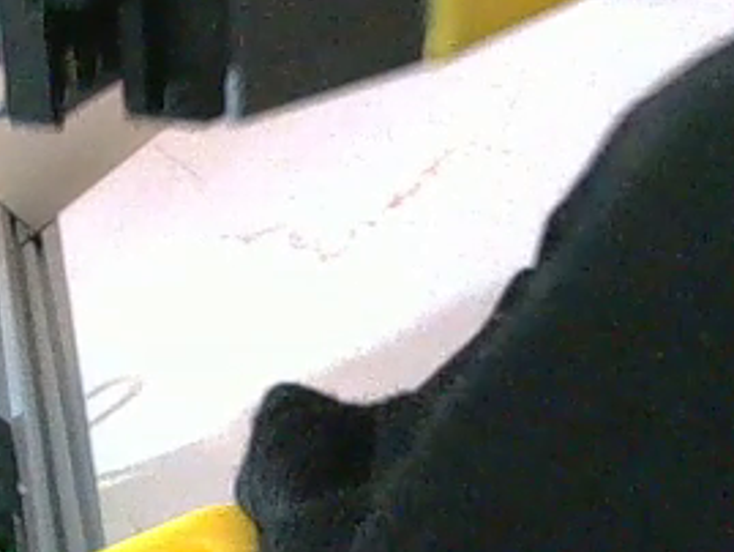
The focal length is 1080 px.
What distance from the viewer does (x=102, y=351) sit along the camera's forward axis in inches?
22.59

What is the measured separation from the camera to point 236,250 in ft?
1.84

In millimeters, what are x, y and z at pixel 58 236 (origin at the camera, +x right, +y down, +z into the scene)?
(-198, -25, 675)

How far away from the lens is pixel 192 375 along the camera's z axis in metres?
0.52

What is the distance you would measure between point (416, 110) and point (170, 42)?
1.229 ft

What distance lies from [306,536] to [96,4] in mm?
113

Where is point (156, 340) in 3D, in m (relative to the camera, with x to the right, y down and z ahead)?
(-0.109, 0.033, 0.551)

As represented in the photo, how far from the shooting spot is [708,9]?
476 millimetres

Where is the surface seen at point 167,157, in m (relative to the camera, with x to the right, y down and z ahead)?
(-0.124, -0.074, 0.655)

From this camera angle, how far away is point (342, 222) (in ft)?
1.73

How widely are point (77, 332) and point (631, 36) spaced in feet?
1.09

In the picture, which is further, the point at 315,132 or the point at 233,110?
the point at 315,132

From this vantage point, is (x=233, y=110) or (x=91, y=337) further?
(x=91, y=337)

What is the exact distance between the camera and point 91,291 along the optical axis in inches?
24.14

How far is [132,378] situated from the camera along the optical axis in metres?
0.54

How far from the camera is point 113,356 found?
56.4 centimetres

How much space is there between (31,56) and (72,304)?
465 millimetres

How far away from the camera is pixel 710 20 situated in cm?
47.0

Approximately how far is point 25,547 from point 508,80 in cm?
32.2

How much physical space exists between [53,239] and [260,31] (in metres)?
0.55
